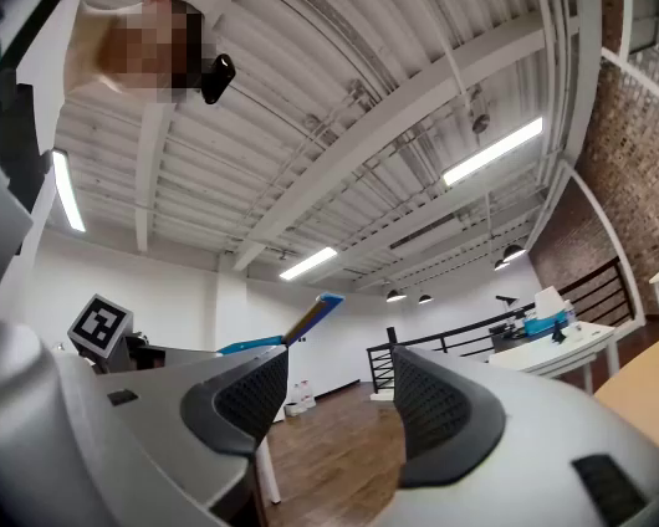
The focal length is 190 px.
### Checking: how far is the surface at [388, 116] from my camera right now (metres)? Round it.
1.3 metres

### From where this photo was taken, how far away is the surface at [333, 86] (metres)? Round it.
1.3 metres

### Camera distance of the surface at [364, 105] (metres)? Round it.
1.4 metres

### Along the viewing direction, how far away is the surface at [200, 285] (metres)? Round it.
3.1 metres

